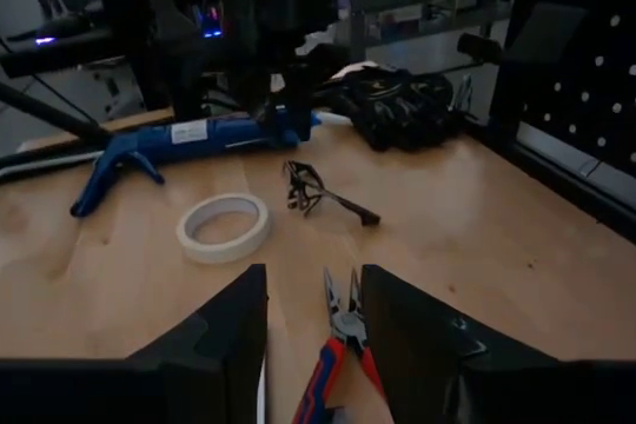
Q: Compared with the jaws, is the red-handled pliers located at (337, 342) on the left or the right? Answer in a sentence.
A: In this image, the red-handled pliers located at (337, 342) sit on the gripper's right.
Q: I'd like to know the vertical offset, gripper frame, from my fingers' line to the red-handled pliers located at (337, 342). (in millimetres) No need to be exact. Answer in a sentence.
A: Seen from the wrist camera, the red-handled pliers located at (337, 342) sit off the gripper axis vertically, at 119mm down.
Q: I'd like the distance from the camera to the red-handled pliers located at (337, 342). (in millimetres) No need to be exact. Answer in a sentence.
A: From the lens, the red-handled pliers located at (337, 342) are about 261mm away.
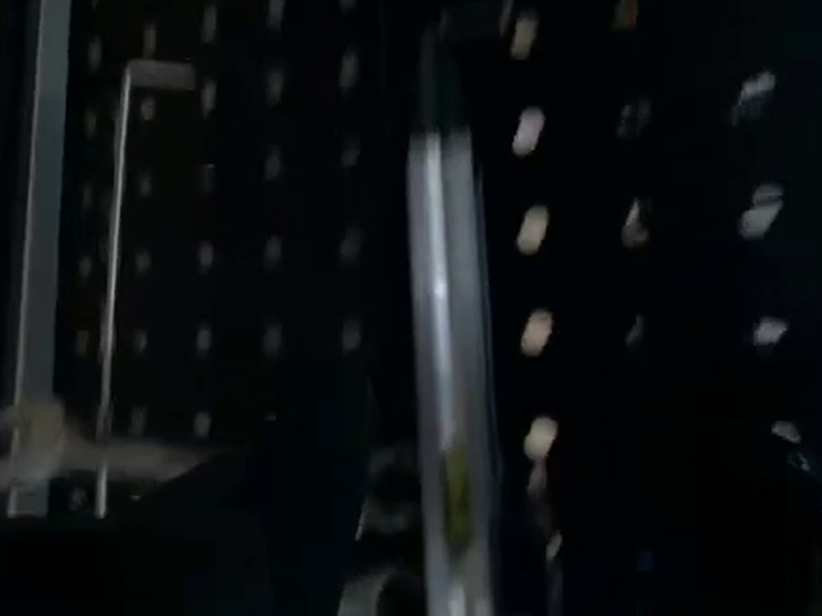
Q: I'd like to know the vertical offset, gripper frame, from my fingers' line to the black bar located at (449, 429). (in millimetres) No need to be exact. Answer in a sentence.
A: Seen from the wrist camera, the black bar located at (449, 429) sits off the gripper axis vertically, at 26mm down.
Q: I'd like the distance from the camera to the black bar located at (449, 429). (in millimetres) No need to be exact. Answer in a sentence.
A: From the lens, the black bar located at (449, 429) is about 141mm away.
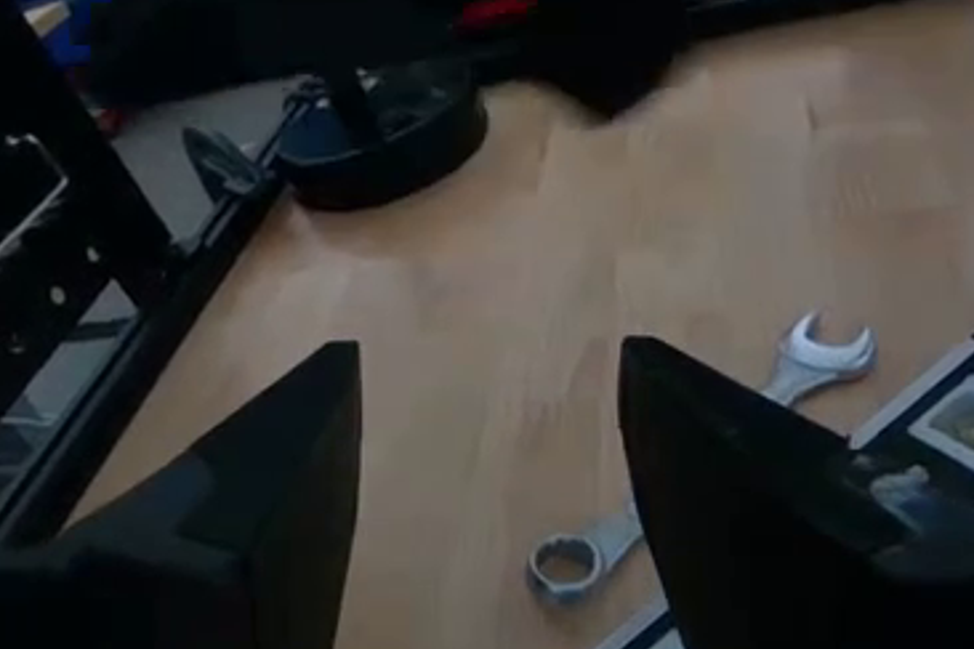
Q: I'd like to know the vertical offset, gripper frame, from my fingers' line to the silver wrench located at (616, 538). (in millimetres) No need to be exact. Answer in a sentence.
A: Seen from the wrist camera, the silver wrench located at (616, 538) sits off the gripper axis vertically, at 119mm down.
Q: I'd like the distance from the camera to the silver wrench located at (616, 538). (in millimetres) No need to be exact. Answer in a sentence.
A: From the lens, the silver wrench located at (616, 538) is about 260mm away.
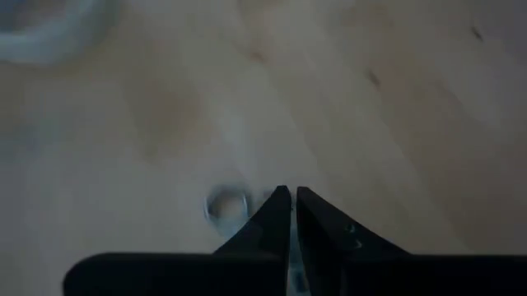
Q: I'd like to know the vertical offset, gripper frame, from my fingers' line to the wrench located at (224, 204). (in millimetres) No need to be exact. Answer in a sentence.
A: Seen from the wrist camera, the wrench located at (224, 204) sits off the gripper axis vertically, at 17mm down.
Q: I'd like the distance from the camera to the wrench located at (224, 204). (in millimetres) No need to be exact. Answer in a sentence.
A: From the lens, the wrench located at (224, 204) is about 133mm away.
